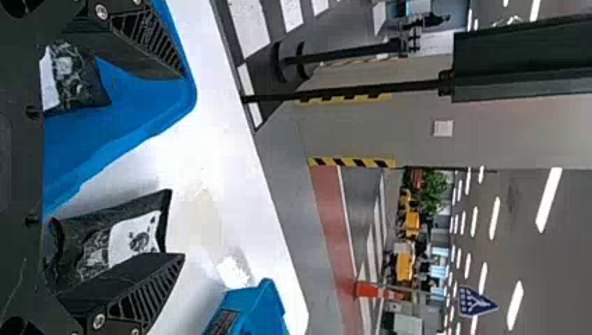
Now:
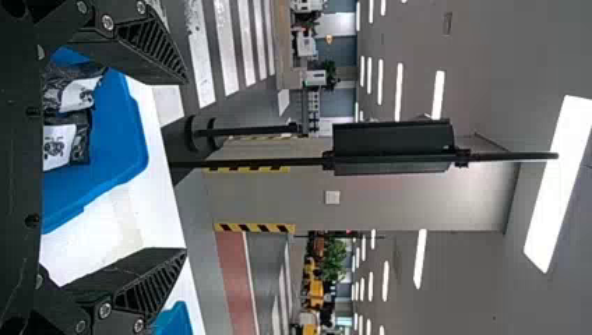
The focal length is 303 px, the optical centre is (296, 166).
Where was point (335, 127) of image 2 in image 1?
[457, 37]
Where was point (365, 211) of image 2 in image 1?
[485, 144]
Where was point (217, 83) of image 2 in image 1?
[303, 1]
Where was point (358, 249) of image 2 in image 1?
[460, 181]
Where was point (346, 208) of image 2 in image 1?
[460, 141]
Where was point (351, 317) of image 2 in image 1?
[447, 248]
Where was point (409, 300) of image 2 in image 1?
[525, 243]
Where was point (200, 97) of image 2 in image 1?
[286, 18]
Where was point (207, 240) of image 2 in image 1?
[301, 174]
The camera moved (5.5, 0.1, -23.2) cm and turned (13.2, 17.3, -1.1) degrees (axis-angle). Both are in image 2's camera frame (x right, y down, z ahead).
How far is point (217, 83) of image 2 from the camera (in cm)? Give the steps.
Match in image 1: (303, 1)
Lens distortion: small
With the camera's turn undone = (303, 1) rotated by (-13.2, -17.3, 1.1) degrees = (215, 78)
Disparity in y = 78 - 83 = -5 px, too small to triangulate
Depth by eye ~ 315.4 cm
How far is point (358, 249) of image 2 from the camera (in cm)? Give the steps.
Match in image 1: (460, 181)
Lens distortion: small
With the camera's turn undone = (460, 181) rotated by (-13.2, -17.3, 1.1) degrees = (358, 250)
Disparity in y = 250 - 249 = 1 px, too small to triangulate
Depth by eye ~ 1141.2 cm
